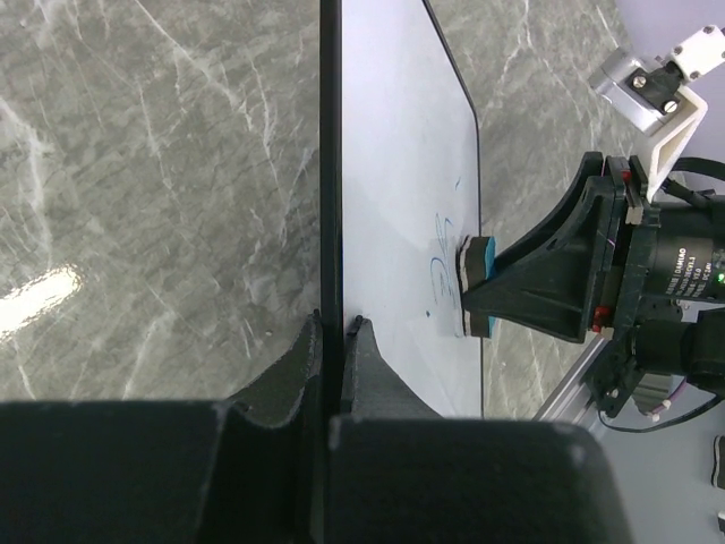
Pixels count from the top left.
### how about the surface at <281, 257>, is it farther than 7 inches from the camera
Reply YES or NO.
YES

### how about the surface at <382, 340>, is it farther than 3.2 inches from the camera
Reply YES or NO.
YES

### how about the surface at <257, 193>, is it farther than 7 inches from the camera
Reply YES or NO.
YES

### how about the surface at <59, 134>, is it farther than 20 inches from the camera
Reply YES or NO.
NO

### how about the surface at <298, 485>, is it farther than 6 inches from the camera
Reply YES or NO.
NO

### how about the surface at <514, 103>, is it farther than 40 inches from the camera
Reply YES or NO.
NO

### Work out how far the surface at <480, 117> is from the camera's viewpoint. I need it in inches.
17.3 inches

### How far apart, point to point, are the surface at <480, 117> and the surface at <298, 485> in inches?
17.4 inches

